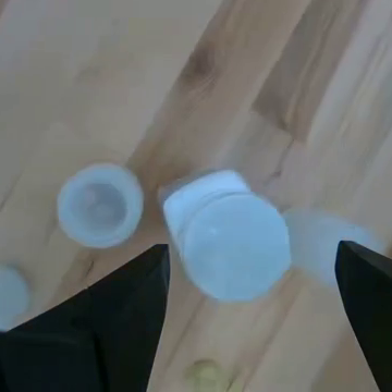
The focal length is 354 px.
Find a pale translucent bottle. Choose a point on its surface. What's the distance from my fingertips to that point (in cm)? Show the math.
Where the fingertips would meet: at (254, 259), depth: about 10.9 cm
Pale translucent bottle: at (99, 204), depth: about 13.6 cm
Ahead = object depth - fingertip depth = 13.6 - 10.9 = 2.7 cm
Right of the fingertips: about -5.7 cm
Down from the fingertips: about -1.6 cm
Total distance = sqrt(ahead^2 + right^2 + down^2) = sqrt(2.7^2 + (-5.7)^2 + (-1.6)^2) = 6.5 cm
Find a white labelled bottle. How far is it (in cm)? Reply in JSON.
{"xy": [227, 245], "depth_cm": 12.6}
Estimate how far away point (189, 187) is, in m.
0.144
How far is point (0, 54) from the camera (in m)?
0.175
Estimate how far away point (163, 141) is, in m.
0.198
